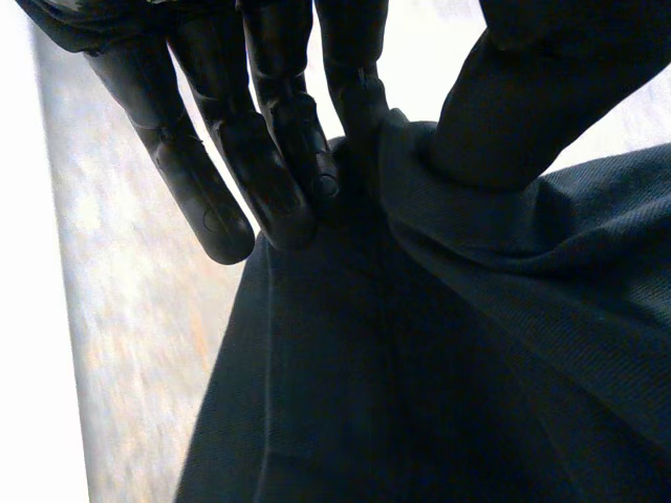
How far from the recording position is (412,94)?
0.881m

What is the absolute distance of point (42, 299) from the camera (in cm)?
70.6

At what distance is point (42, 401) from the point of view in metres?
0.634

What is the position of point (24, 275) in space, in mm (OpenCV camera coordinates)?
(-525, 34, 686)

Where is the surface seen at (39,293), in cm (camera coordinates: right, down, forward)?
(-51.3, 6.7, 70.4)

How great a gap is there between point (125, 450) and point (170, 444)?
77mm

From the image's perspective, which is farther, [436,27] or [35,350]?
[436,27]

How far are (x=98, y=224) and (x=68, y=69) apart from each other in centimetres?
41.5

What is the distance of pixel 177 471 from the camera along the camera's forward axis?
0.671 m

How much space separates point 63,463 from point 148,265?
35.1 cm

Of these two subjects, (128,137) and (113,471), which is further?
(128,137)

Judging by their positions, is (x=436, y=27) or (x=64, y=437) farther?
(x=436, y=27)

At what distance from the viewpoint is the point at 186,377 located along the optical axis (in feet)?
2.369

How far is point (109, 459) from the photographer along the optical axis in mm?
679

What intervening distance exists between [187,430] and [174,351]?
137mm

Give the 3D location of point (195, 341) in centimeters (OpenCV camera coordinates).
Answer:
(-25.6, 15.6, 74.5)

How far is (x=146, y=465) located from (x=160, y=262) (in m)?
0.358

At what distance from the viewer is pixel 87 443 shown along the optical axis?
69.1 cm

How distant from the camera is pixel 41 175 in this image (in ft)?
2.696

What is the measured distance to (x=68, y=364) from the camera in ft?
2.353

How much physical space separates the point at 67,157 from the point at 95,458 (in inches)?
23.81
